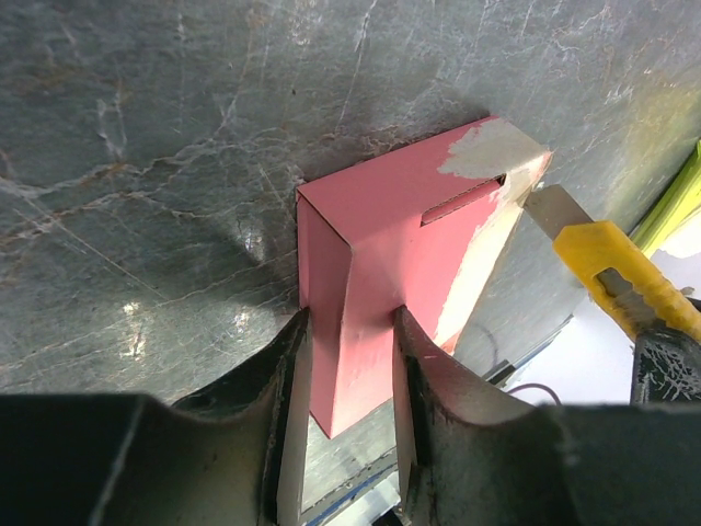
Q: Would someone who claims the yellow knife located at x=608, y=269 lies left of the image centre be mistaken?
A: yes
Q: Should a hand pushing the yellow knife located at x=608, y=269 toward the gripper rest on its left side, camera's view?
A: no
